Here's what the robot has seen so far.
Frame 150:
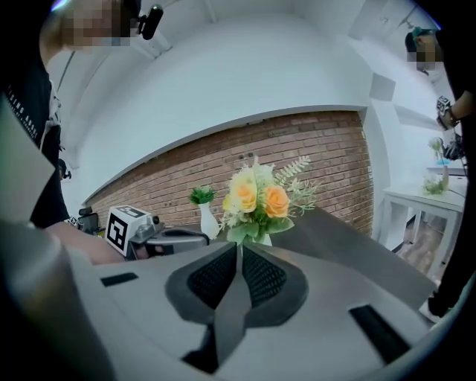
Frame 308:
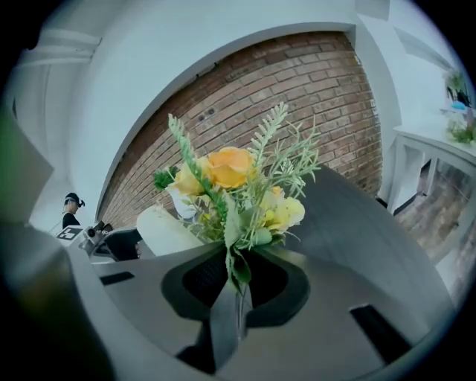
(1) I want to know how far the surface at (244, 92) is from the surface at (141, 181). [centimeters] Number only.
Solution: 112
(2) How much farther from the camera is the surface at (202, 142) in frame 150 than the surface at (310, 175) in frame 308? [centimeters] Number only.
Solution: 45
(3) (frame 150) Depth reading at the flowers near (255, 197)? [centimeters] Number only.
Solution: 13
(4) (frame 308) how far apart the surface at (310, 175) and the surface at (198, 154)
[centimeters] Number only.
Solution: 63
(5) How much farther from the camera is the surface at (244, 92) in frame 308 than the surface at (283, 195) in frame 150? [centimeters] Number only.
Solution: 35
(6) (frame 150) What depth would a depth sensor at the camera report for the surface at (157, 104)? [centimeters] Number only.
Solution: 73
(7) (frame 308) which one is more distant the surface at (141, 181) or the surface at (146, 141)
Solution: surface at (141, 181)
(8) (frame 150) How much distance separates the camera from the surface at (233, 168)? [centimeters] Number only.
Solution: 82
